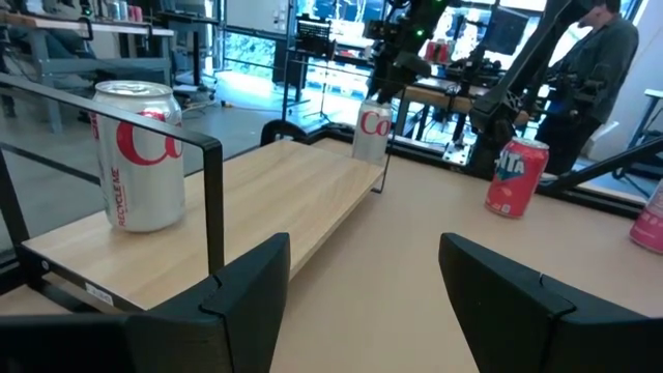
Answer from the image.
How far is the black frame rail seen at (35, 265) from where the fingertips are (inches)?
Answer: 12
